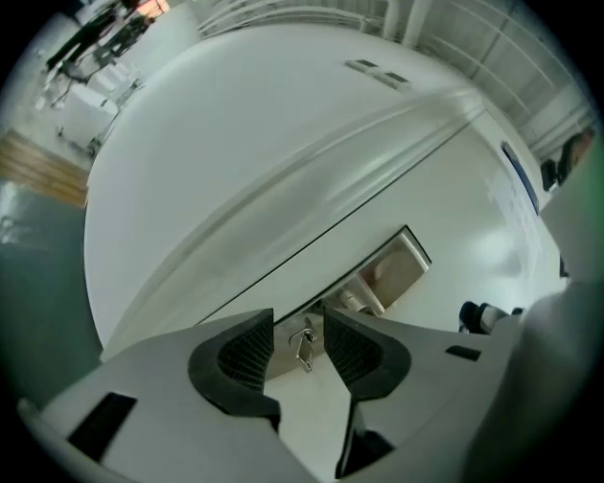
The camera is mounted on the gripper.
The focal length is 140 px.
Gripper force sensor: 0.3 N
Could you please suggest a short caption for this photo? Gripper near a metal latch
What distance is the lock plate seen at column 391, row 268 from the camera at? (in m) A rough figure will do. 0.17 m.
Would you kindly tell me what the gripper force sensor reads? 0.3 N
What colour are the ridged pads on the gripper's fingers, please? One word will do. Black
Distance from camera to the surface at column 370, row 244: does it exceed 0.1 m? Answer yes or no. Yes.
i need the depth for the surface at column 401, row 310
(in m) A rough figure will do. 0.16 m.
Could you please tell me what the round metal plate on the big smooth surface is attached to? The metal plate is actually rectangular rather than round, and it is set into a large white surface.
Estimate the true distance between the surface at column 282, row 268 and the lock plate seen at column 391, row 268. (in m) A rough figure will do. 0.14 m.
